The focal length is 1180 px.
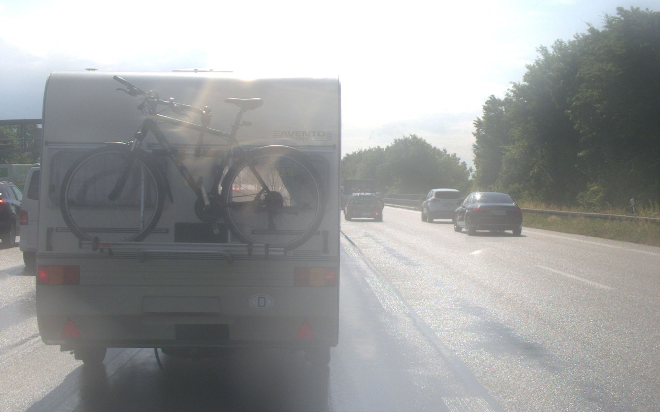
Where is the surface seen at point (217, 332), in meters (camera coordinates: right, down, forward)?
(-0.76, 0.90, 8.12)

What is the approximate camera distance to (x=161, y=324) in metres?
8.17

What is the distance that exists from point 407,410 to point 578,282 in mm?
12172

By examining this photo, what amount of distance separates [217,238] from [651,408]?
327cm

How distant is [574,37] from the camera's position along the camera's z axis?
216ft

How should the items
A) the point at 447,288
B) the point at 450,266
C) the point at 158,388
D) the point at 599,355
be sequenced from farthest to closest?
the point at 450,266 → the point at 447,288 → the point at 599,355 → the point at 158,388

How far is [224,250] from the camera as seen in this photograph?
800 centimetres

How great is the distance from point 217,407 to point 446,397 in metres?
1.75

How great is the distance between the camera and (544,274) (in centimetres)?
2152

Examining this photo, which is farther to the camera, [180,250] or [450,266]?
[450,266]

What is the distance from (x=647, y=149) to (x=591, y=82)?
233 inches

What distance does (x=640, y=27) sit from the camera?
153 ft

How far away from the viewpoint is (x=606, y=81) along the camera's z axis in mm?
47470

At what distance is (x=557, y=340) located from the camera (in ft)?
39.3

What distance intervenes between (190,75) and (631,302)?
917 centimetres

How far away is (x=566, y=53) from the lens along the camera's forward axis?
222ft

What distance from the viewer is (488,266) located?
76.7 ft

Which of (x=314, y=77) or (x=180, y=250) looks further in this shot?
(x=314, y=77)

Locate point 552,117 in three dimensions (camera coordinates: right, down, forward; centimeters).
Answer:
(1225, -458, 6429)

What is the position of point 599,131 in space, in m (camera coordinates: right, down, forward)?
(12.45, -3.21, 54.02)

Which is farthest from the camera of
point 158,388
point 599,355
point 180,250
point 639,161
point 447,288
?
point 639,161

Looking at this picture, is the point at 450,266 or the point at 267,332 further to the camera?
the point at 450,266

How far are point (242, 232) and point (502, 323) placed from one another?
6.36 meters
